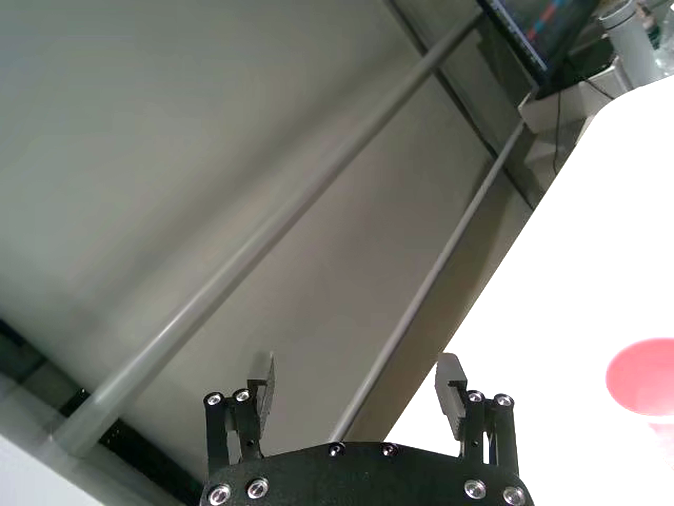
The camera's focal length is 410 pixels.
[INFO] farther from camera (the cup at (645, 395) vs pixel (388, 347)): Pixel (388, 347)
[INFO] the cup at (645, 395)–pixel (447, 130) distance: 1195 millimeters
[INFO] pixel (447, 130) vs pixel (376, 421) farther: Pixel (447, 130)
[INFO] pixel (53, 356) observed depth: 703 millimeters
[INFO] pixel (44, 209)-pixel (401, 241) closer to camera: Pixel (44, 209)
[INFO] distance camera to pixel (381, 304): 1098 millimeters
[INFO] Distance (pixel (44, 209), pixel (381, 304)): 769 millimeters
